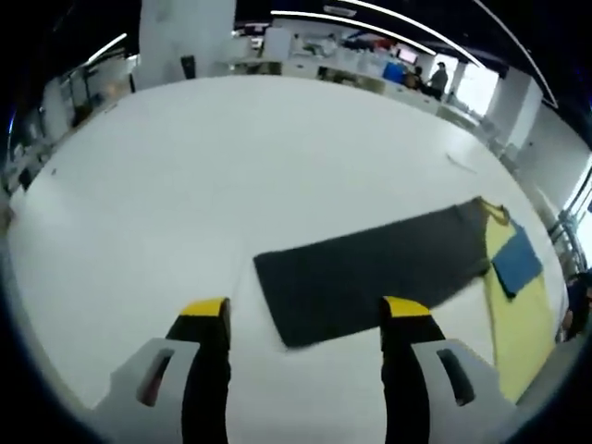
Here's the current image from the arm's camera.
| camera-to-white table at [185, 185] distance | 222 millimetres. |
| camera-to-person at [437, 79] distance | 2765 millimetres. |
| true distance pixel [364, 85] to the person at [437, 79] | 2340 millimetres. |
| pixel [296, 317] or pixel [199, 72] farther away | Pixel [199, 72]. |
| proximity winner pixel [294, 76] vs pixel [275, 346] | Pixel [275, 346]. |
